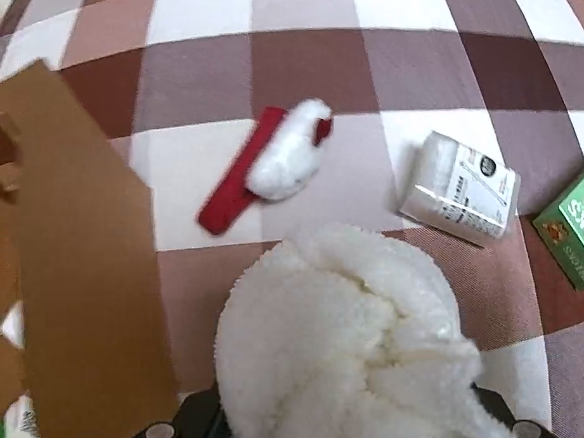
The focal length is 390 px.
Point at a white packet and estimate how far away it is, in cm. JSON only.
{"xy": [459, 189], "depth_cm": 23.5}
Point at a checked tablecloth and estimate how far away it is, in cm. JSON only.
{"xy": [354, 41], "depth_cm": 29.6}
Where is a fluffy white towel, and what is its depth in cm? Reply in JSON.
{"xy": [361, 364], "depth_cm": 9.2}
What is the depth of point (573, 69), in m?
0.330
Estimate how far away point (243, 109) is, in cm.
27.1
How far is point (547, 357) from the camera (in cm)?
26.3
